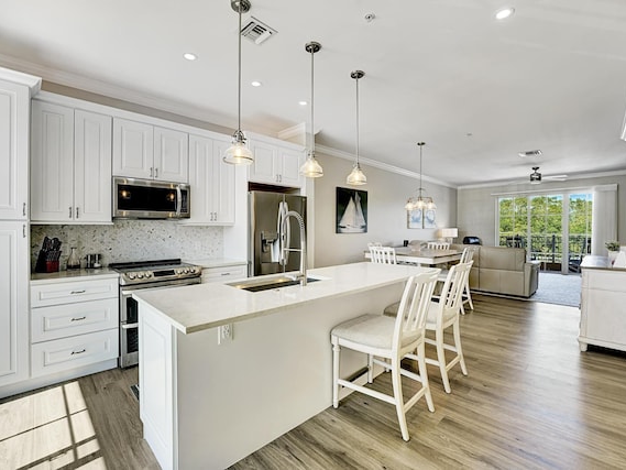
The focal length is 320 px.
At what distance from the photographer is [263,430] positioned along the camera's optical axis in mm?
1835

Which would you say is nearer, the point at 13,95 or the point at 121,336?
the point at 13,95

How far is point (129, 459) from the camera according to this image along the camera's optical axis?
5.69 feet

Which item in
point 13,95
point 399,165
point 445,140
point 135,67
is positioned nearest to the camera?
point 13,95

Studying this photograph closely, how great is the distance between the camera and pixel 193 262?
365 cm

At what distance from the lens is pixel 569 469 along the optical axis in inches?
65.7

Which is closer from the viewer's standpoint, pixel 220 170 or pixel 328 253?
pixel 220 170

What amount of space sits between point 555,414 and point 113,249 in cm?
404

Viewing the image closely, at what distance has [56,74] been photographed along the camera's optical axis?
2.86 m

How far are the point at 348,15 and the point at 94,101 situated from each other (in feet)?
8.52

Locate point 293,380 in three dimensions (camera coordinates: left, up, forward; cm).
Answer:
(12, -91, 199)

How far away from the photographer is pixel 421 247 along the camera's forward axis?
21.7 feet

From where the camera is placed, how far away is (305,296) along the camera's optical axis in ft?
5.92

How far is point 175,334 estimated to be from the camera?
4.88 ft

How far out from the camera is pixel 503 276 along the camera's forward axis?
559 centimetres

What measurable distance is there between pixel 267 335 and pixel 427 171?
6.74 metres

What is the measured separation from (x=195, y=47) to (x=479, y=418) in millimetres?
3374

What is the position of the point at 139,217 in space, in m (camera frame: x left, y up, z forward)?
(1.70, 0.17, 3.11)

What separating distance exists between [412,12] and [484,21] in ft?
1.65

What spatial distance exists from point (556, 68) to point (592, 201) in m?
7.11

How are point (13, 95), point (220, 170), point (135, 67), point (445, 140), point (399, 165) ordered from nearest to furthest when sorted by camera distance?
1. point (13, 95)
2. point (135, 67)
3. point (220, 170)
4. point (445, 140)
5. point (399, 165)

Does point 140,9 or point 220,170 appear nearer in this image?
point 140,9

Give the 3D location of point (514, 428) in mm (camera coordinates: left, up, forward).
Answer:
(-1282, -1232, 2002)
